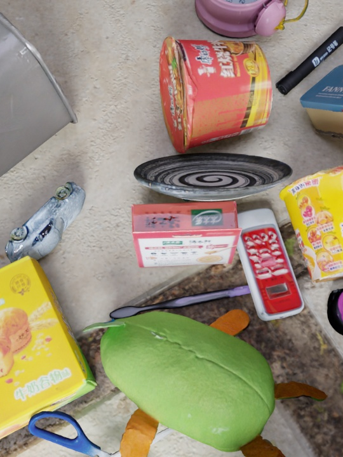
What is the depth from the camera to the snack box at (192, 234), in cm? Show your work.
Edges: (132, 235), (240, 231)
Real size parallel to the image plane ≈ 12.0 cm
Size in the image = √((240 − 132)² + (235 − 231)²) = 108 px
Focal length ≈ 580 px
Depth = focal length × real size ÷ size in the image = 580 × 12.0 ÷ 108 = 64.4 cm
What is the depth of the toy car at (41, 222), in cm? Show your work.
Edges: (10, 262), (85, 191)
Real size parallel to the image plane ≈ 12.0 cm
Size in the image = √((85 − 10)² + (262 − 191)²) = 103 px
Depth = focal length × real size ÷ size in the image = 580 × 12.0 ÷ 103 = 67.6 cm
